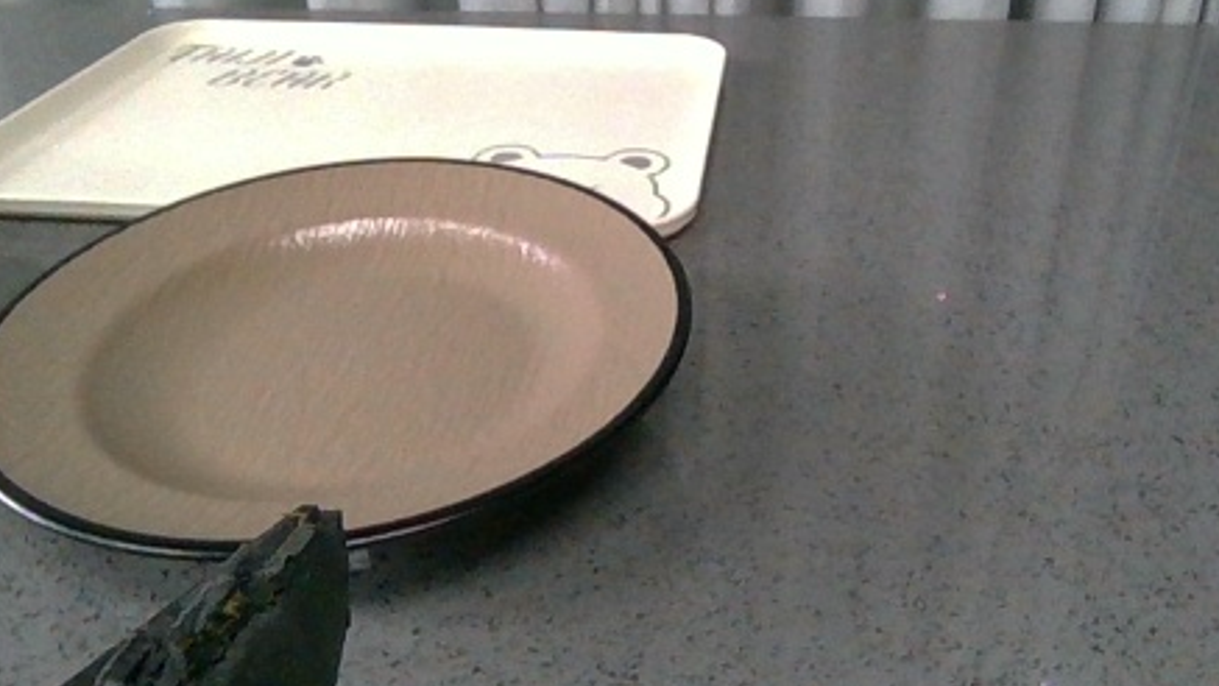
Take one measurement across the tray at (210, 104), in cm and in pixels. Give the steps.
Physical span ≈ 37.4 cm
Opposite edges: (8, 115), (711, 132)
Apparent span = √((711 - 8)² + (132 - 115)²) = 703 px
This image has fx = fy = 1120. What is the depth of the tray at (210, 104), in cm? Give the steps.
Distance from the camera = focal length × physical span / apparent span = 1120 × 37.4 / 703 = 59.6 cm
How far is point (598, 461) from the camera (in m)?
0.364
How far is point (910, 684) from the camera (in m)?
0.287
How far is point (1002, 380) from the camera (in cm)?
40.5
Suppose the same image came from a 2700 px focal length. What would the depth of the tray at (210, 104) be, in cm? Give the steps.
Distance from the camera = focal length × physical span / apparent span = 2700 × 37.4 / 703 = 143.6 cm
